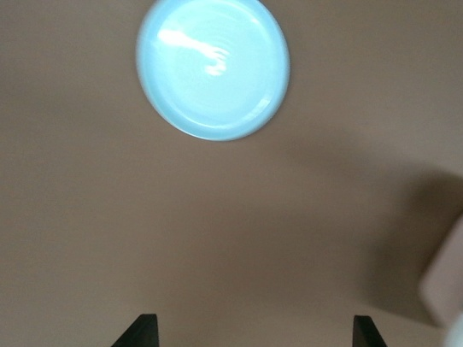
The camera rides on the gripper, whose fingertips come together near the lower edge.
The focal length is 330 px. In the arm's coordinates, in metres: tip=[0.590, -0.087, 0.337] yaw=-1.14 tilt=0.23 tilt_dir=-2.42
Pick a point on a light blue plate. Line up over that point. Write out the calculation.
Light blue plate: pixel (213, 55)
Going straight down, the gripper lands at: (252, 180)
Gap right in the picture ≈ -0.043 m
Gap up in the picture ≈ 0.168 m
Picture right, in the arm's axes = (cos(yaw), sin(yaw)) = (cos(-1.14), sin(-1.14)) = (0.418, -0.909)
Picture up, in the arm's axes = (-sin(yaw), cos(yaw)) = (0.909, 0.418)
Move = gap right × picture right + gap up × picture up = -0.043 × (0.418, -0.909) + 0.168 × (0.909, 0.418) = (0.135, 0.109) m
New position = tip + move = (0.590, -0.087) + (0.135, 0.109) = (0.725, 0.022) m
Length of the move = √(0.135² + 0.109²) = 0.174 m
Lined up before moving (within 0.02 m)? 0.174 ≥ 0.02, so no
